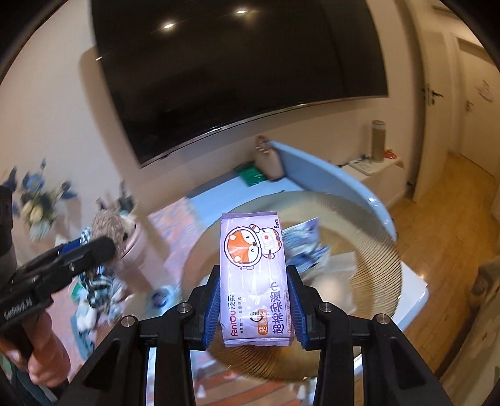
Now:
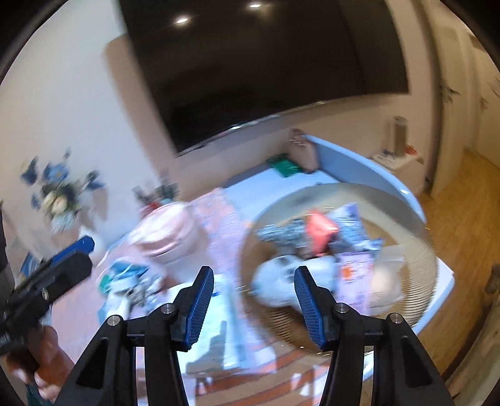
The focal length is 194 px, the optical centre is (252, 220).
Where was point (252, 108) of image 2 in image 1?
[214, 116]
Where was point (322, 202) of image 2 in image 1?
[282, 210]
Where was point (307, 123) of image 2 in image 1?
[277, 129]
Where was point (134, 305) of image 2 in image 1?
[100, 312]
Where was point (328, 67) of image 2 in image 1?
[297, 71]
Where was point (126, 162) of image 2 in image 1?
[96, 172]
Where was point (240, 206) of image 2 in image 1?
[201, 215]
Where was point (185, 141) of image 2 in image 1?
[149, 151]
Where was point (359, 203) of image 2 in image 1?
[321, 213]
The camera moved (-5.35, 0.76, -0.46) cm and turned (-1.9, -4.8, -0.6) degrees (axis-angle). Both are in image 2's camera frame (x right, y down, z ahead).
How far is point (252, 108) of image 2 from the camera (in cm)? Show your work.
In image 1: (214, 116)
Lens distortion: too large to triangulate
Estimated depth ≈ 39.7 cm
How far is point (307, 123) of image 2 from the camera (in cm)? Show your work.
In image 1: (277, 129)
Lens distortion: too large to triangulate
Estimated depth ≈ 57.9 cm
